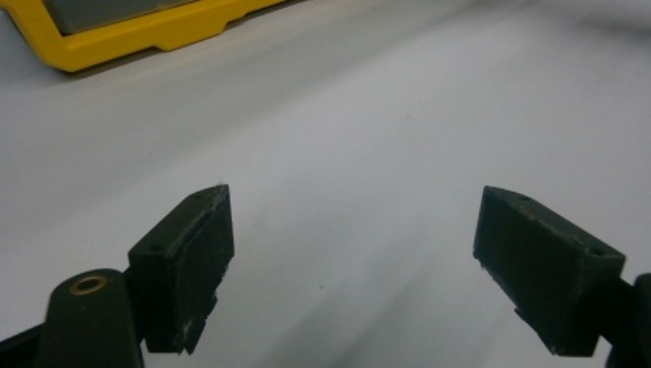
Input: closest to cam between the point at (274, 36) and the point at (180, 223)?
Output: the point at (180, 223)
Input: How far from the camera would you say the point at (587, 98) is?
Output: 0.257 m
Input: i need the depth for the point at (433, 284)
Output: 0.153 m
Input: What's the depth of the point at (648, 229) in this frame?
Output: 0.180 m
